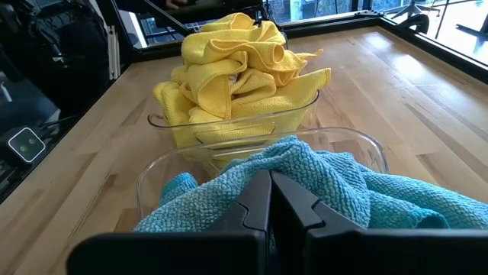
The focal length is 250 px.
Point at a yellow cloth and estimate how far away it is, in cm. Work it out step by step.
Position in the image: (238, 81)
Edge pixels: (156, 87), (304, 65)
Size in the image = √((304 - 156)² + (87 - 65)²) = 150 px
Physical size ≈ 17.1 cm
Depth = focal length × physical size / size in the image = 250 × 17.1 / 150 = 28.5 cm
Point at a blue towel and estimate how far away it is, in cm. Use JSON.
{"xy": [385, 201], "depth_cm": 10.9}
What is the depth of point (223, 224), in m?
0.061
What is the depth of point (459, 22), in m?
3.065
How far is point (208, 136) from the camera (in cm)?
23.3
